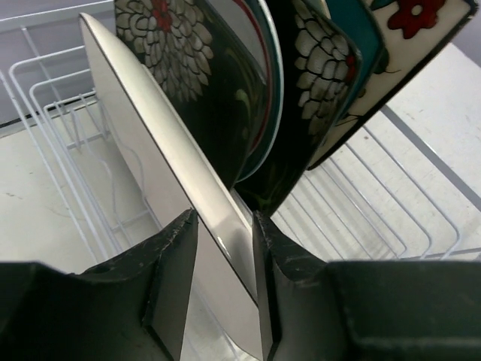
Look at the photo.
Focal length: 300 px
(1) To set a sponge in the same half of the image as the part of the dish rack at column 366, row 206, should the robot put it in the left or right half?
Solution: right
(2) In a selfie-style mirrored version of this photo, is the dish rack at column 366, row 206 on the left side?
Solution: yes
